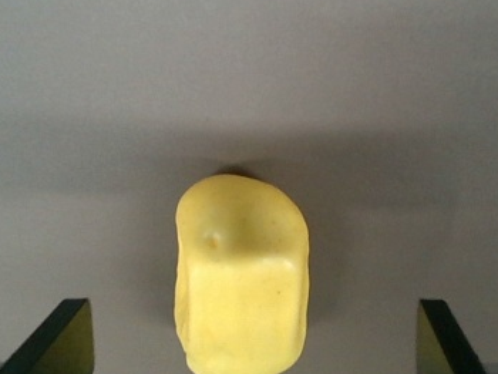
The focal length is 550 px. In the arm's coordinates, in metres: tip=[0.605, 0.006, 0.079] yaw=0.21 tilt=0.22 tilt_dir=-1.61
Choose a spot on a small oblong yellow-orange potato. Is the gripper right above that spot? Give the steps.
Small oblong yellow-orange potato: pixel (244, 231)
Spot straight below the gripper: (263, 289)
Error right in the picture ≈ -0.007 m
Error up in the picture ≈ 0.019 m
Picture right, in the arm's axes = (cos(yaw), sin(yaw)) = (cos(0.21), sin(0.21)) = (0.978, 0.208)
Picture up, in the arm's axes = (-sin(yaw), cos(yaw)) = (-0.208, 0.978)
Move = error right × picture right + error up × picture up = -0.007 × (0.978, 0.208) + 0.019 × (-0.208, 0.978) = (-0.011, 0.017) m
Goal = tip + move = (0.605, 0.006) + (-0.011, 0.017) = (0.594, 0.023) m
Distance to move = √((-0.011)² + 0.017²) = 0.02025 m
Lined up (within 0.02 m)? 0.02025 ≥ 0.02, so no
